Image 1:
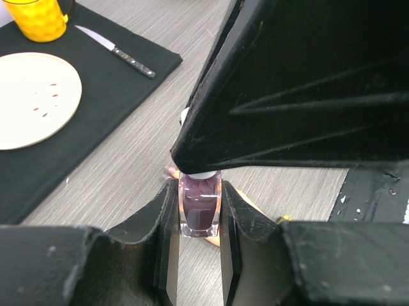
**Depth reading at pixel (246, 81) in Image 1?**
2.7 inches

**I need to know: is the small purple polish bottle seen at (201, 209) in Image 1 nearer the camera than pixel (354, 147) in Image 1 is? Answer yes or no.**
no

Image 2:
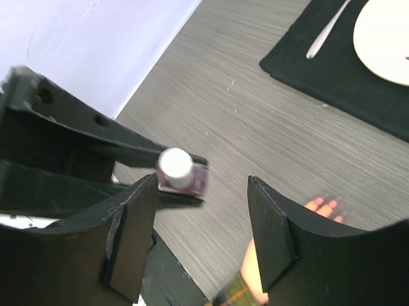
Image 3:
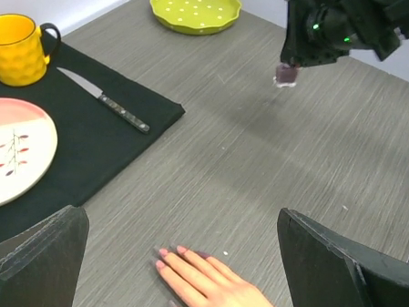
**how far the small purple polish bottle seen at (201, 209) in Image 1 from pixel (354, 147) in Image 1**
2.6 inches

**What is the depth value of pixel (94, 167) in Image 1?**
15.7 inches

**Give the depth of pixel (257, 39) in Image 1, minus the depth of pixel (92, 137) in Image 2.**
-3.4 inches

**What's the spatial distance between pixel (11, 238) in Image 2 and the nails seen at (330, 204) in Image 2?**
14.8 inches

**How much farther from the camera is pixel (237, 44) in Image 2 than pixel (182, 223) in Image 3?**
3.1 inches

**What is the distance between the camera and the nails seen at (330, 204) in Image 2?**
13.8 inches

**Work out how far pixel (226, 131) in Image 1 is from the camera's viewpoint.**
3.2 inches

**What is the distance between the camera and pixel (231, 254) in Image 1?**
3.0 inches

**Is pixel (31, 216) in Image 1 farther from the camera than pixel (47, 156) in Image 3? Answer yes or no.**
no

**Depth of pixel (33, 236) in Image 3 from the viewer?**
4.2 inches

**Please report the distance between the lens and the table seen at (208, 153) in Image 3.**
21.3 inches

